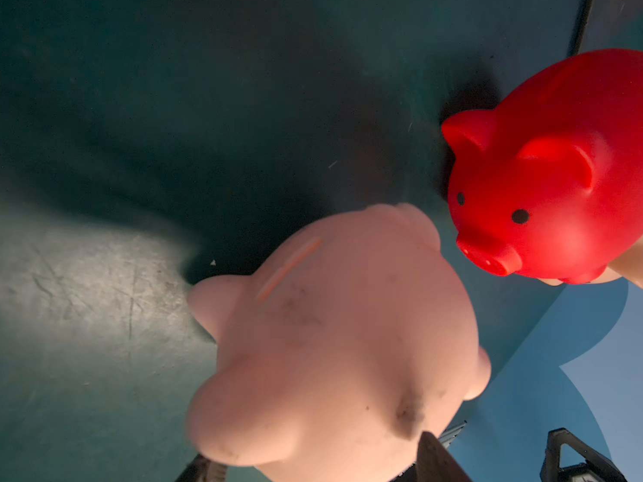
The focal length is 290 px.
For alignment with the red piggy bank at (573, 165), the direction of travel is right.
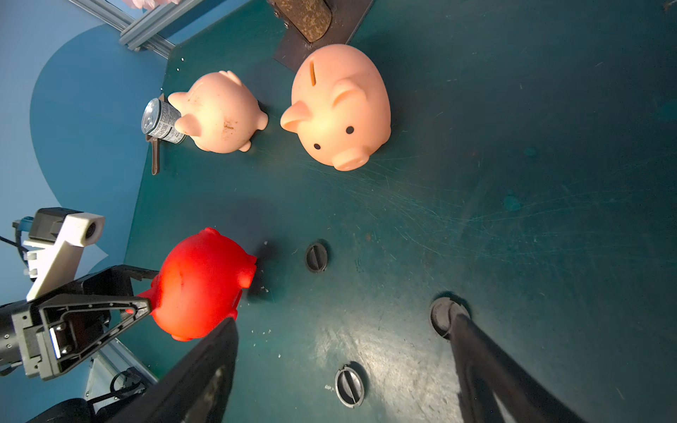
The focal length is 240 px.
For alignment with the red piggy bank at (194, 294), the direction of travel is left.
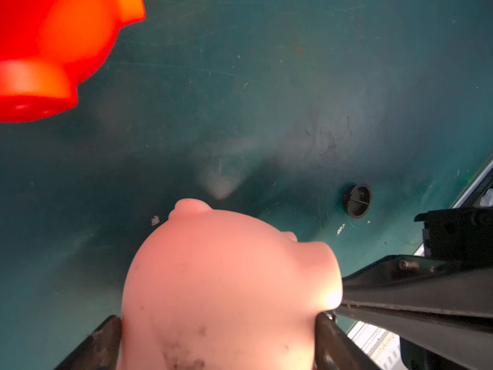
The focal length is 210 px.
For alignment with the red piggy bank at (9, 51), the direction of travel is left.
